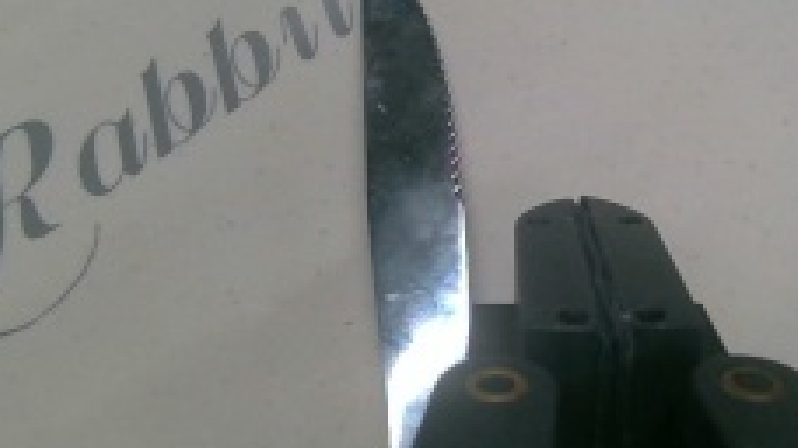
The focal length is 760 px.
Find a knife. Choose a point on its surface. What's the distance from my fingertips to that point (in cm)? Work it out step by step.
Where the fingertips would meet: pixel (562, 271), depth ≈ 11.4 cm
Knife: pixel (418, 211), depth ≈ 12.4 cm
Ahead = object depth − fingertip depth = 12.4 − 11.4 = 1.0 cm
Right of the fingertips ≈ -2.3 cm
Down from the fingertips ≈ -0.9 cm
Distance = √(ahead² + right² + down²) = √(1.0² + (-2.3)² + (-0.9)²) = 2.7 cm
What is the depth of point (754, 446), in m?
0.061
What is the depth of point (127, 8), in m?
0.137
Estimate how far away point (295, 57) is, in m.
0.135
